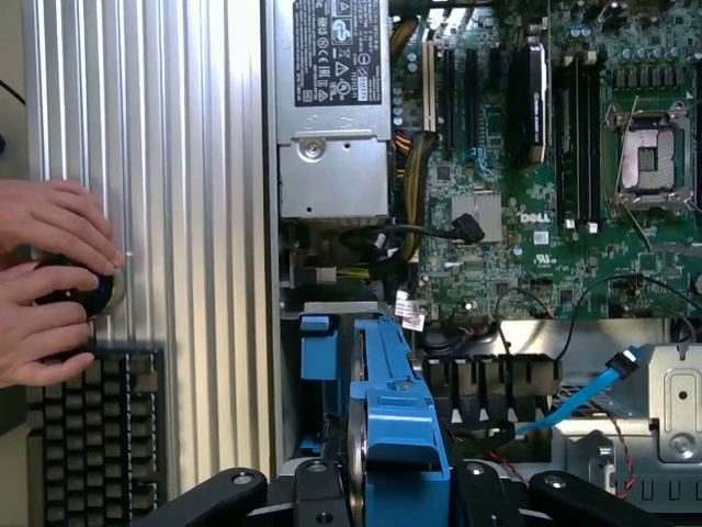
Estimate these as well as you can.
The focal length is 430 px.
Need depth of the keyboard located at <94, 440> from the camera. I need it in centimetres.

Somewhere near 39.6 cm.

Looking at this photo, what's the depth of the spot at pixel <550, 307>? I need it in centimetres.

Looks like 39.5 cm.

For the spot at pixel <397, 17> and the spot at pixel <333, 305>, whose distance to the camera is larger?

I'd go with the spot at pixel <397, 17>.

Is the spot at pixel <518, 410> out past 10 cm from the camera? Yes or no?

yes

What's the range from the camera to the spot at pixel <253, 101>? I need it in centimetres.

Somewhere near 42.3 cm.

